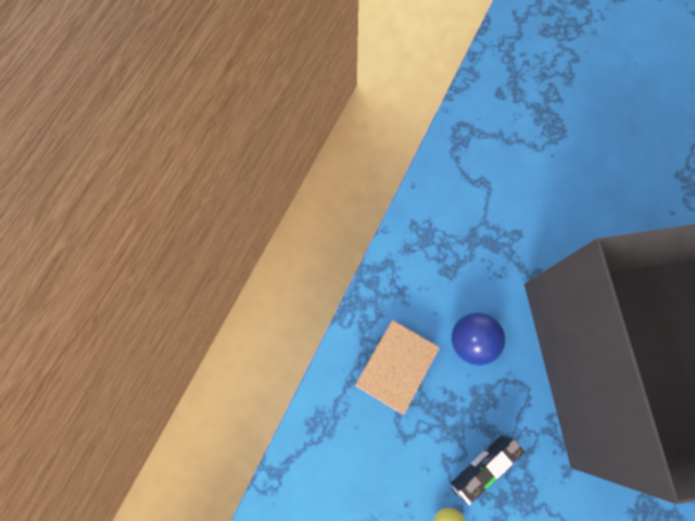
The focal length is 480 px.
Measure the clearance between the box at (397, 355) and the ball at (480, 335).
0.7 in
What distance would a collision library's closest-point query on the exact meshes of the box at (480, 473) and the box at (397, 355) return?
3.9 in
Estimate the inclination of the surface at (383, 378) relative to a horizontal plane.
0°
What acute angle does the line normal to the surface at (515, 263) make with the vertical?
0°
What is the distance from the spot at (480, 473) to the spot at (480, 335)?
6.1 in
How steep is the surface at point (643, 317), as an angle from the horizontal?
0°
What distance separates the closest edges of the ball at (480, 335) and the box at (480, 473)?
3.5 in
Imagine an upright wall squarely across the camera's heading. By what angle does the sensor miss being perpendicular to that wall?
15°
